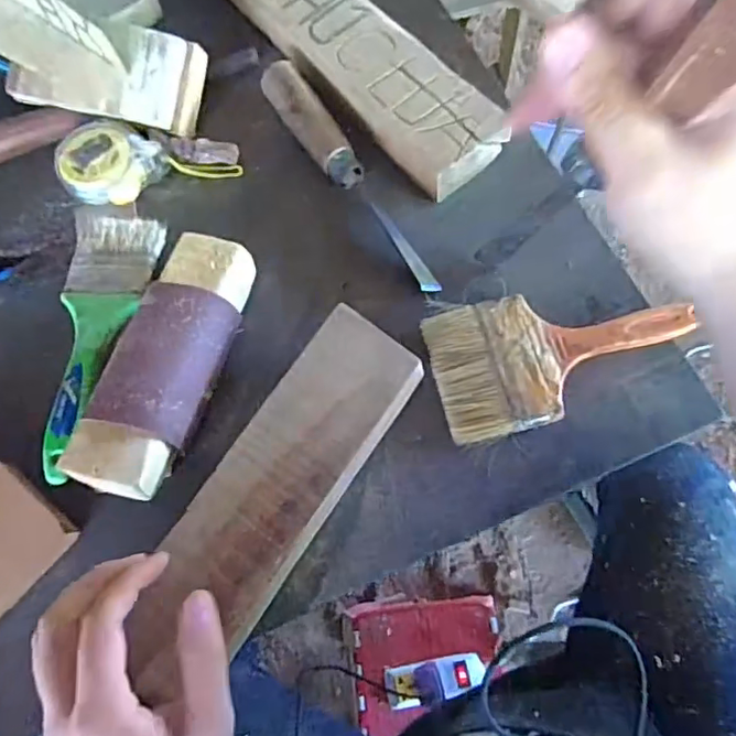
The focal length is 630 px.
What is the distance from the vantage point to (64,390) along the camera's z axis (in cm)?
41.5

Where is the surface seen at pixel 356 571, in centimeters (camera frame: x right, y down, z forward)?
(-0.7, 12.6, 38.8)

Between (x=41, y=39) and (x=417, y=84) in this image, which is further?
(x=417, y=84)

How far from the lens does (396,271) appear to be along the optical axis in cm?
44.0

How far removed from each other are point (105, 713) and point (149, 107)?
1.335 feet

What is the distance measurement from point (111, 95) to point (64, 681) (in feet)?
1.330

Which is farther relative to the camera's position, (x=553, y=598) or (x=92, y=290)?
(x=553, y=598)

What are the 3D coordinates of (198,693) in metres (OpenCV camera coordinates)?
(-0.082, 0.158, 0.304)

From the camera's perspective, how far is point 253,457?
371 mm

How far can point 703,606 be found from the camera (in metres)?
0.539

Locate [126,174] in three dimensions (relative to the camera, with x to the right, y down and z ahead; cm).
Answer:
(-18.4, -14.7, 47.6)

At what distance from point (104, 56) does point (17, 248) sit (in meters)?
0.160

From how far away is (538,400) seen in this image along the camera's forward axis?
15.64 inches

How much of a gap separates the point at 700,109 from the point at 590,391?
218mm

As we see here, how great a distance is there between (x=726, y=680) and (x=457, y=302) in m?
0.383

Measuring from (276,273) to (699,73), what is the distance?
0.311 m

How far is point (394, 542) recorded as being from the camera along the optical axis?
1.286ft

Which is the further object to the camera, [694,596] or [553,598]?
[553,598]

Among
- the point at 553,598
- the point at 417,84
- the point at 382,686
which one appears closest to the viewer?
the point at 417,84

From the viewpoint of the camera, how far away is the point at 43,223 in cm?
49.3

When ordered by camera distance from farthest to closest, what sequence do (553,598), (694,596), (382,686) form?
(553,598)
(382,686)
(694,596)

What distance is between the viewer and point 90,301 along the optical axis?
17.35 inches

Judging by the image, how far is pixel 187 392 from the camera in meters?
0.389
